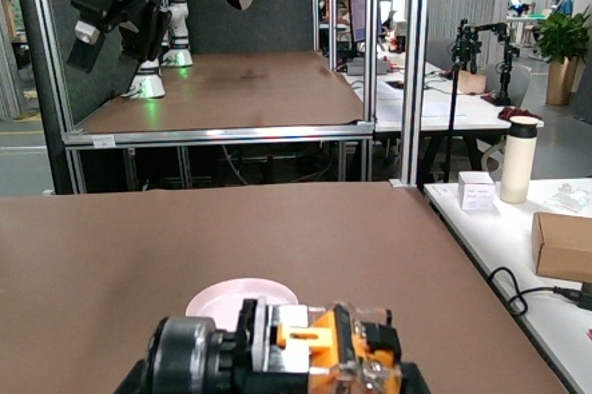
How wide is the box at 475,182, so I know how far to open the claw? 86 mm
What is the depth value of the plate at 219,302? 887 mm
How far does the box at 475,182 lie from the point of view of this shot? 1283 mm
